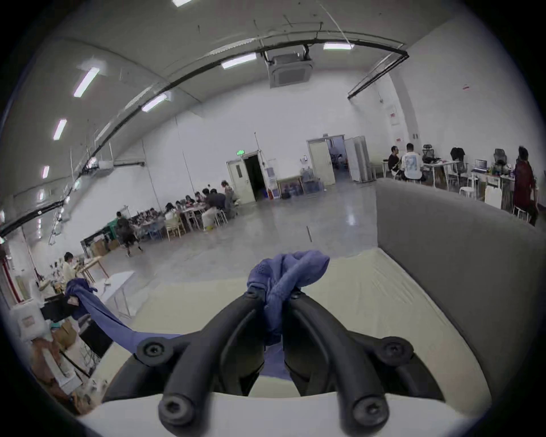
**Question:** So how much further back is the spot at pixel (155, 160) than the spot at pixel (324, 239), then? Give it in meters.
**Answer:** Just about 3.95 m.

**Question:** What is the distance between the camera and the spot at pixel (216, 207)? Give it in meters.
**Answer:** The depth is 4.70 m.

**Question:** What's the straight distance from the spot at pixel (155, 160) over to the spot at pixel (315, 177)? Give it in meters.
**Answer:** They're about 7.72 m apart.

